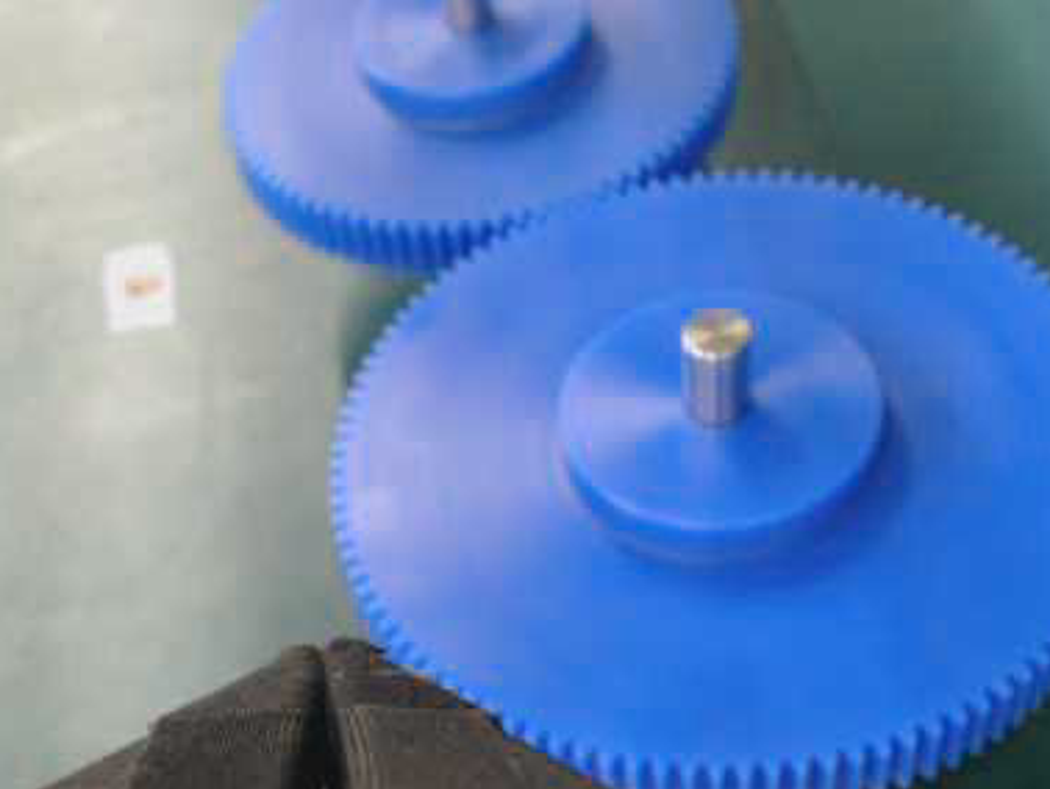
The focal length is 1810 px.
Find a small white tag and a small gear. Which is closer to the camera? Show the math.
Small white tag: at (137, 270), depth ≈ 47.2 cm
Small gear: at (737, 479), depth ≈ 32.1 cm
Compare the depths: 32.1 < 47.2
Closer: small gear
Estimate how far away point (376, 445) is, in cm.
35.2
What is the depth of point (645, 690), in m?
0.314
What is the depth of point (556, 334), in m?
0.361
